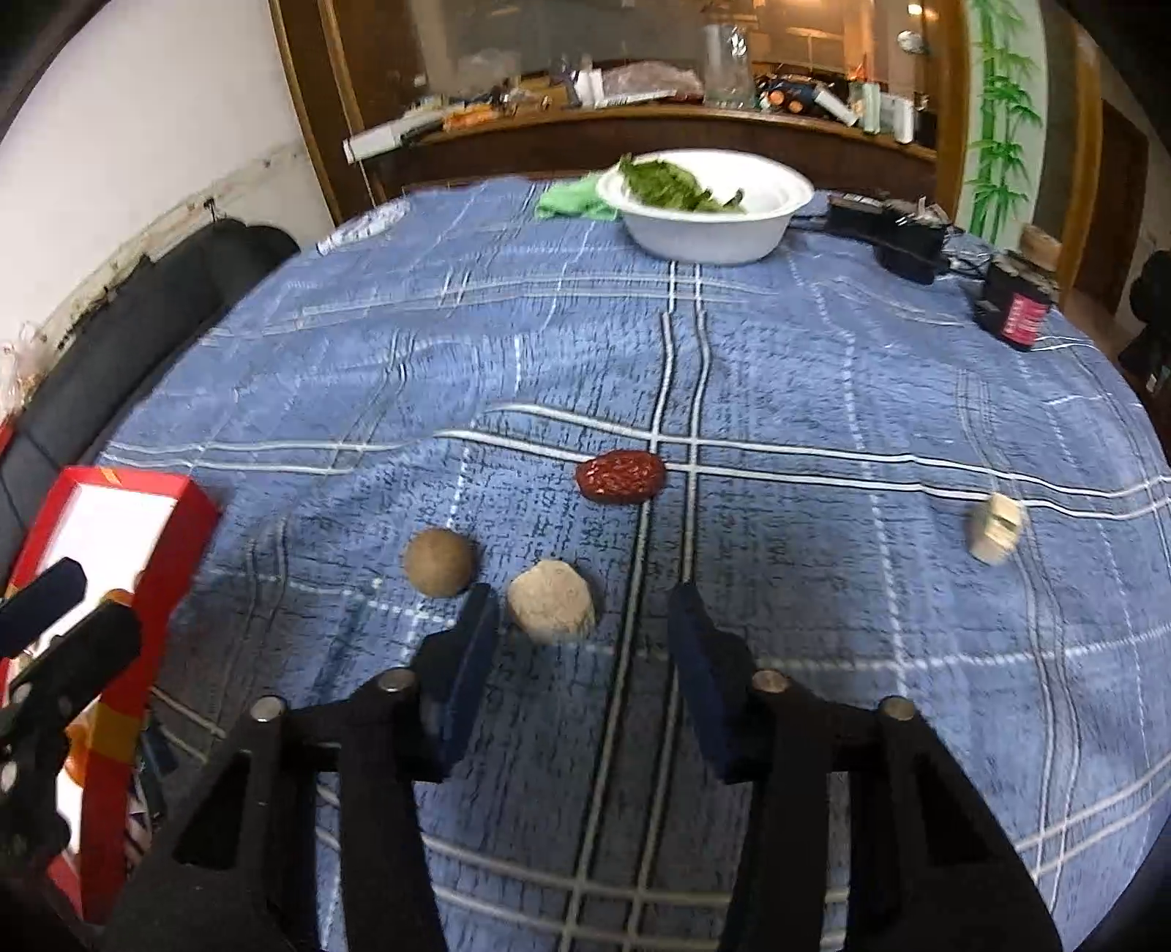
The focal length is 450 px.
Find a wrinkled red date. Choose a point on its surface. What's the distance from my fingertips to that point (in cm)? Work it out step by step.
Where the fingertips would meet: pixel (584, 607), depth ≈ 12.9 cm
Wrinkled red date: pixel (620, 477), depth ≈ 14.0 cm
Ahead = object depth - fingertip depth = 14.0 - 12.9 = 1.1 cm
Right of the fingertips ≈ 1.1 cm
Down from the fingertips ≈ -3.8 cm
Total distance = sqrt(ahead^2 + right^2 + down^2) = sqrt(1.1^2 + 1.1^2 + (-3.8)^2) = 4.1 cm
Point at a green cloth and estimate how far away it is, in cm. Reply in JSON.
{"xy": [575, 200], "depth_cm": 34.0}
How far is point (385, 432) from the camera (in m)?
0.186
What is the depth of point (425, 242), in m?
0.353
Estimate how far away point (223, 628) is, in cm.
13.0
